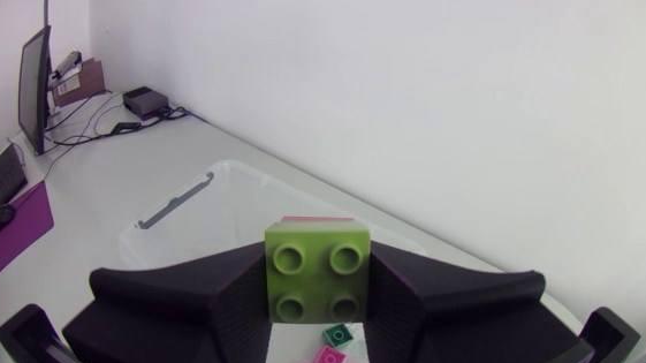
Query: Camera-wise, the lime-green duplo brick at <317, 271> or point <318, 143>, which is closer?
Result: lime-green duplo brick at <317, 271>
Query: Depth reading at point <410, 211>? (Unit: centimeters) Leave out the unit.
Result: 53.6
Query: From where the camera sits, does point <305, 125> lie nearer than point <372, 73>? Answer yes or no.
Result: no
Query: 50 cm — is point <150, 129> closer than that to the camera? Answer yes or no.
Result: no
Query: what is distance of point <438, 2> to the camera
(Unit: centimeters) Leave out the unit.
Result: 31.5
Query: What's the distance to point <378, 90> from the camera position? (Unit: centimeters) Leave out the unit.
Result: 45.2
